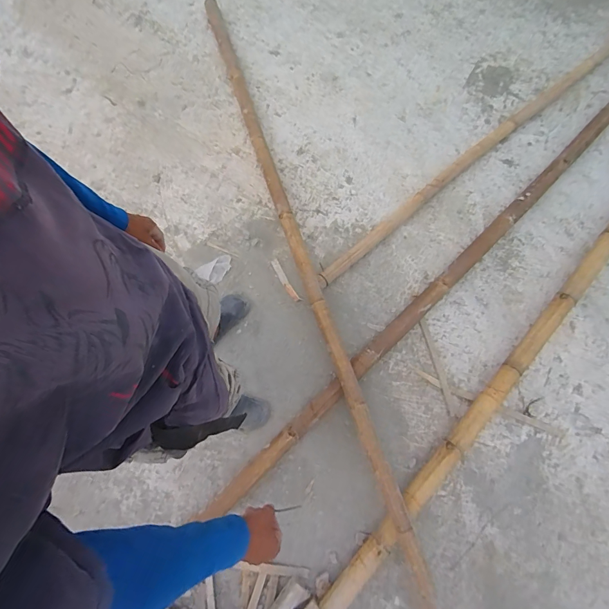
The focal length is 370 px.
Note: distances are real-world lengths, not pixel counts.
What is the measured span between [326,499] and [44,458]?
117.5 cm

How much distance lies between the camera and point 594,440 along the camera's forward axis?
1.308 m

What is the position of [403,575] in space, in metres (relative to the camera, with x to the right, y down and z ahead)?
(0.307, 0.843, 1.153)

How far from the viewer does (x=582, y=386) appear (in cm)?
136.3

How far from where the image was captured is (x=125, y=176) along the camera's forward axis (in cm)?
157.0

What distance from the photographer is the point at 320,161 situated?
1626 millimetres

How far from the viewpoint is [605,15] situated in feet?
6.382

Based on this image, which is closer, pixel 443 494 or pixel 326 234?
pixel 443 494

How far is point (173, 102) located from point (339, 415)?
5.141 feet

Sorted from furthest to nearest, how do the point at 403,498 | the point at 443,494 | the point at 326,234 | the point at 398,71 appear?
the point at 398,71 → the point at 326,234 → the point at 443,494 → the point at 403,498

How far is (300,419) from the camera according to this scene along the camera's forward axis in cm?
124.6

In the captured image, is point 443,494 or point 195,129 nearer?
point 443,494

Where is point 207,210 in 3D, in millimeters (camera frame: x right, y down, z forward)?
(-401, -388, 1537)

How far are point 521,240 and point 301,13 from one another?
1537 millimetres

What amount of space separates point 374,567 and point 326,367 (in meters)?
0.612

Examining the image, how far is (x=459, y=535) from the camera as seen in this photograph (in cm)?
118.8

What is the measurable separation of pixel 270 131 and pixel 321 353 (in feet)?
3.369

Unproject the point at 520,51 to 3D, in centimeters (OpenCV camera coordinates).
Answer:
(107.2, -125.4, 184.1)

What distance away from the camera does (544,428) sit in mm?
1316

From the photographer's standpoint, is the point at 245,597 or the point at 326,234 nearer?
the point at 245,597

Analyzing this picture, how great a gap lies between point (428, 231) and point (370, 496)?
1031mm

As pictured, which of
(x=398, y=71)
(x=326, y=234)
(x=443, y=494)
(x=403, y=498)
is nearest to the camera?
(x=403, y=498)

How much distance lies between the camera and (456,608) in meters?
1.151
